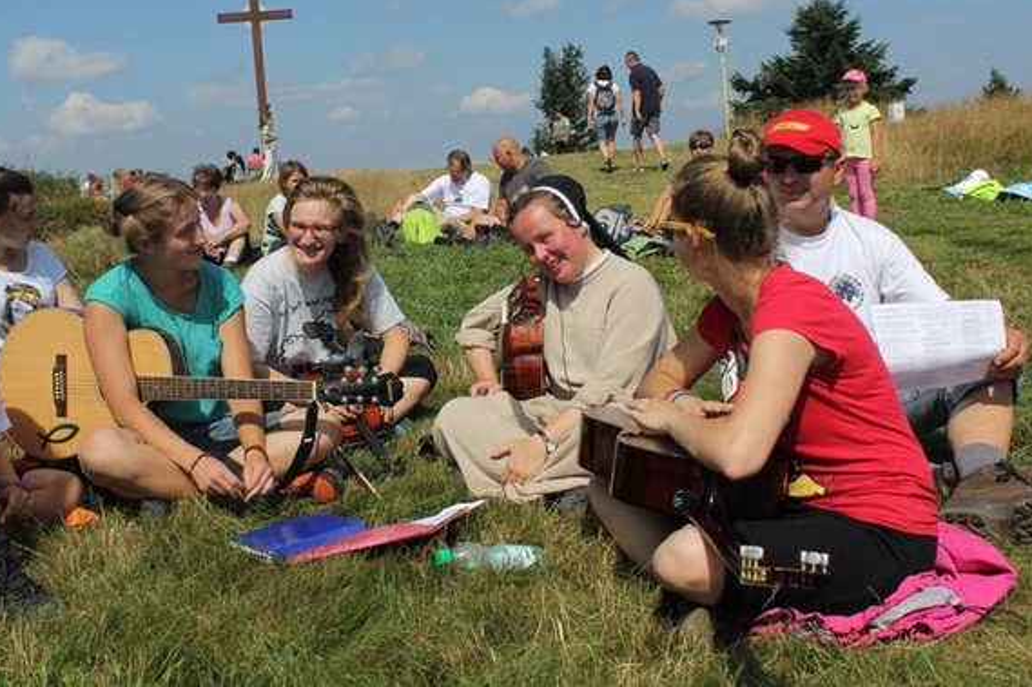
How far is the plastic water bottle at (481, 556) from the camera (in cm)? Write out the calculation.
Endpoints: (433, 555), (541, 558)
Physical size ~ 35.3 cm
Size in pixels = sqrt((541 - 433)**2 + (558 - 555)**2) = 108 px
Focal length ~ 1020 px
Distance from the camera = focal length * physical size / size in pixels = 1020 * 35.3 / 108 = 333.4 cm
